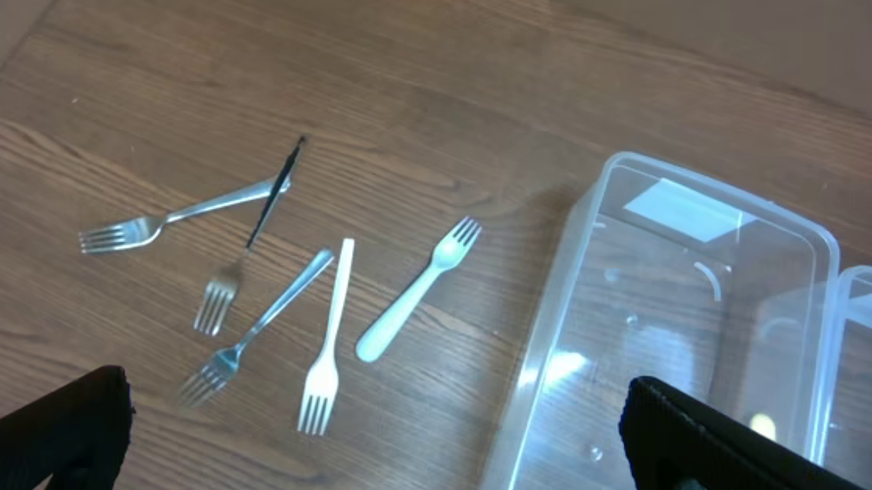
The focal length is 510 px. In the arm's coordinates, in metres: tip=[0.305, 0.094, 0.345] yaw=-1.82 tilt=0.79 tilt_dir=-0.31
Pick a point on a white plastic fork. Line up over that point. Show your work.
White plastic fork: pixel (456, 244)
Going straight down, the gripper lands at: (352, 389)
Offset right in the image ≈ 0.094 m
Offset up in the image ≈ 0.127 m
Image right, in the arm's axes = (cos(yaw), sin(yaw)) = (cos(-1.82), sin(-1.82)) = (-0.247, -0.969)
Image up, in the arm's axes = (-sin(yaw), cos(yaw)) = (0.969, -0.247)
Move = offset right × image right + offset up × image up = 0.094 × (-0.247, -0.969) + 0.127 × (0.969, -0.247) = (0.100, -0.122) m
New position = tip + move = (0.305, 0.094) + (0.100, -0.122) = (0.405, -0.028) m
Distance to move = √(0.100² + (-0.122)²) = 0.158 m
Lined up before moving (within 0.02 m)? 0.158 ≥ 0.02, so no
